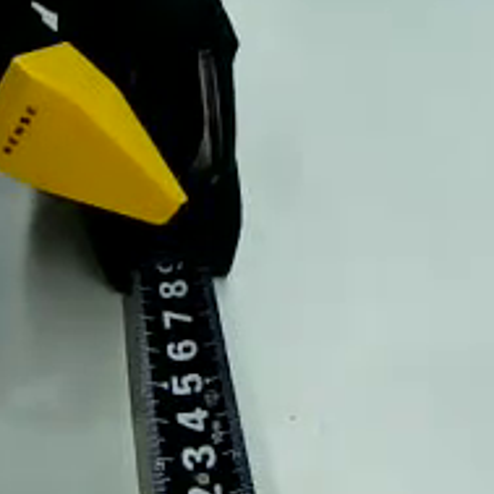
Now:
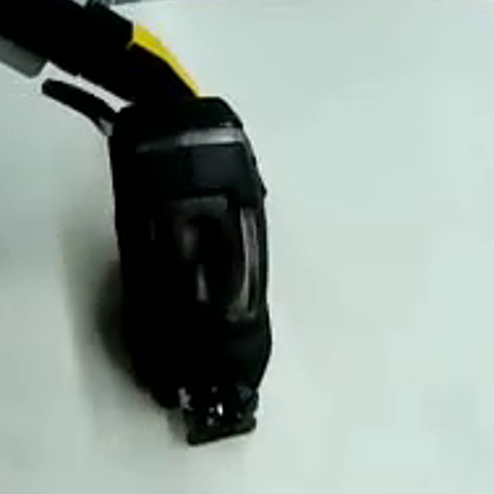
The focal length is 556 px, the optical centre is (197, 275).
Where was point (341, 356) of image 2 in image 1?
[312, 255]
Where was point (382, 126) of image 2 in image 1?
[416, 28]
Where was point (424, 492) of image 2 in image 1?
[380, 430]
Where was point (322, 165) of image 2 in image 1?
[338, 57]
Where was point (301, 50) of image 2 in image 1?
out of view
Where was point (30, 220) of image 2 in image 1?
hidden
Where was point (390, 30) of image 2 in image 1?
out of view
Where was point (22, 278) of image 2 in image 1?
out of view
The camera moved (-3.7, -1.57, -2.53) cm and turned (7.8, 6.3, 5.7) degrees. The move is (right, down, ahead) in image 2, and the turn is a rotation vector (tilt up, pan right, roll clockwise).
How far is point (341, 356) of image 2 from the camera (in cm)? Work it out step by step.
In image 1: (312, 255)
Lens distortion: small
Corrected for the turn = (312, 255) rotated by (-7.8, -6.3, -5.7) degrees = (251, 322)
Disparity in x = 251 - 341 = -90 px
Pixels from centre = 251 - 197 = 54 px
Depth = (focal length × move right - pixels from centre × move ahead) / disparity = (556 × (-3.7) - 54 × (-2.53)) / (-90) = (-2057.2 - (-136.62)) / (-90) = -1920.58 / (-90) = 21.3 cm
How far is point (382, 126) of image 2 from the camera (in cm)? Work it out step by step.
In image 1: (416, 28)
Lens distortion: too large to triangulate
Estimated depth ≈ 32.2 cm
